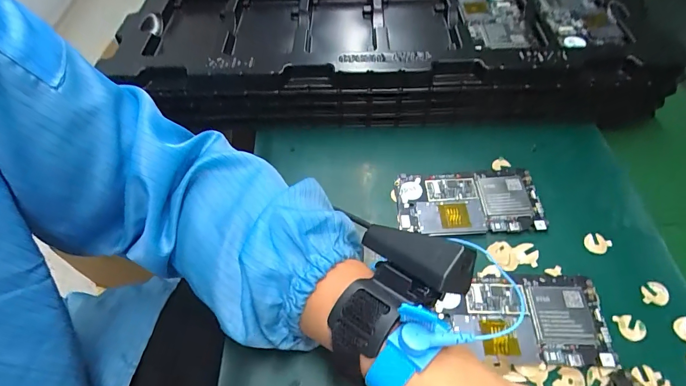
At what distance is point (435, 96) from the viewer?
0.38 meters

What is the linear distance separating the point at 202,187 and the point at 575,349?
0.29 metres

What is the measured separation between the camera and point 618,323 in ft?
0.93

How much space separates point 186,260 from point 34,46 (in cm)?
15.9

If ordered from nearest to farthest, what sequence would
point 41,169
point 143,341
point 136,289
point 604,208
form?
point 41,169, point 604,208, point 143,341, point 136,289

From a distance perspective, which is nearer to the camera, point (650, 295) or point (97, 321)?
point (650, 295)

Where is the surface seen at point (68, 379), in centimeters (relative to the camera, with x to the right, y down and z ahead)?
(-19.3, 13.2, 26.9)

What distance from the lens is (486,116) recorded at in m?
0.39

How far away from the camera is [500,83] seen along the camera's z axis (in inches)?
14.47

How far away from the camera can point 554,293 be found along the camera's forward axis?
29.3 cm

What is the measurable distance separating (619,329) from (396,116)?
10.29 inches

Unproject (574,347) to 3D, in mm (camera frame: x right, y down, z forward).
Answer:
(165, 109, 271)

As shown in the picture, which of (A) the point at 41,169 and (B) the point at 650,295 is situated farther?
(B) the point at 650,295

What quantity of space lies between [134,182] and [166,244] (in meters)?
0.05

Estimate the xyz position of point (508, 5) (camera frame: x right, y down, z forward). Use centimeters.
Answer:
(19.1, -21.8, 44.2)

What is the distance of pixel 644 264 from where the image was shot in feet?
1.02

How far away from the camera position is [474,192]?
352 mm

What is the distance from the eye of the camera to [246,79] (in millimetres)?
365

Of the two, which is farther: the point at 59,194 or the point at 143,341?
the point at 143,341

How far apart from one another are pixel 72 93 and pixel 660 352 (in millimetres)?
431

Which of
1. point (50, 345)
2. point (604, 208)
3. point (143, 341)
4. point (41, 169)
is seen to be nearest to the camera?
point (41, 169)

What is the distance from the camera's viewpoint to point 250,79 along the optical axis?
1.199ft

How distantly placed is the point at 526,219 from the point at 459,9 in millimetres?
250
